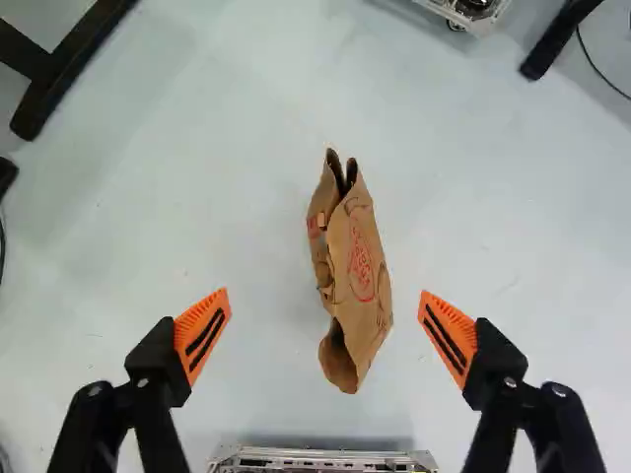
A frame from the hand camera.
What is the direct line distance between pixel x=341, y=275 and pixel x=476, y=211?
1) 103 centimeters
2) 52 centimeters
2)
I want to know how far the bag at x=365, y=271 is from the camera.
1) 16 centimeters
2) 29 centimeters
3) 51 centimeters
3)
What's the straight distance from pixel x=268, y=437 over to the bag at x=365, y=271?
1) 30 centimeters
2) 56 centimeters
2)
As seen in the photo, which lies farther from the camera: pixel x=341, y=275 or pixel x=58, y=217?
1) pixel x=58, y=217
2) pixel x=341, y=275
1)
